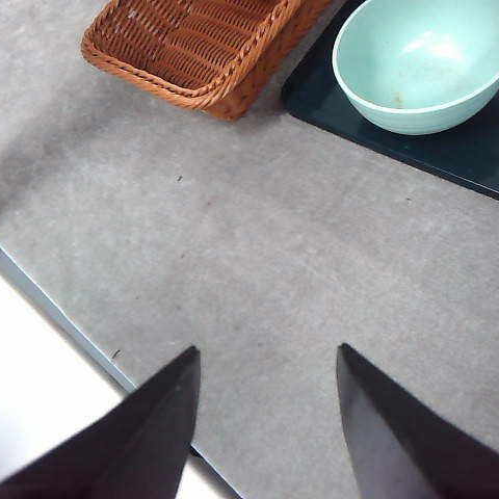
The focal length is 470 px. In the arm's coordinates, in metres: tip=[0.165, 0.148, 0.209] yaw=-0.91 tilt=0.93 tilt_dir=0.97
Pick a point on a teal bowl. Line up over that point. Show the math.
Teal bowl: at (418, 64)
Where the gripper would land: (384, 440)
Gap right in the image ≈ 0.060 m
Gap up in the image ≈ 0.269 m
Image right, in the arm's axes = (cos(yaw), sin(yaw)) = (cos(-0.91), sin(-0.91)) = (0.614, -0.790)
Image up, in the arm's axes = (-sin(yaw), cos(yaw)) = (0.790, 0.614)
Move = gap right * image right + gap up * image up = 0.060 * (0.614, -0.790) + 0.269 * (0.790, 0.614) = (0.249, 0.118) m
Goal = tip + move = (0.165, 0.148) + (0.249, 0.118) = (0.414, 0.266) m
Length of the move = sqrt(0.249^2 + 0.118^2) = 0.276 m
Already lined up (within 0.02 m)? 0.276 >= 0.02, so no
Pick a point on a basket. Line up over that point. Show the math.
Basket: at (201, 54)
Where the gripper would land: (384, 440)
Gap right in the image ≈ -0.130 m
Gap up in the image ≈ 0.348 m
Image right, in the arm's axes = (cos(yaw), sin(yaw)) = (cos(-0.91), sin(-0.91)) = (0.614, -0.790)
Image up, in the arm's axes = (-sin(yaw), cos(yaw)) = (0.790, 0.614)
Move = gap right * image right + gap up * image up = -0.130 * (0.614, -0.790) + 0.348 * (0.790, 0.614) = (0.195, 0.316) m
Goal = tip + move = (0.165, 0.148) + (0.195, 0.316) = (0.360, 0.464) m
Length of the move = sqrt(0.195^2 + 0.316^2) = 0.371 m
Already lined up (within 0.02 m)? 0.371 >= 0.02, so no
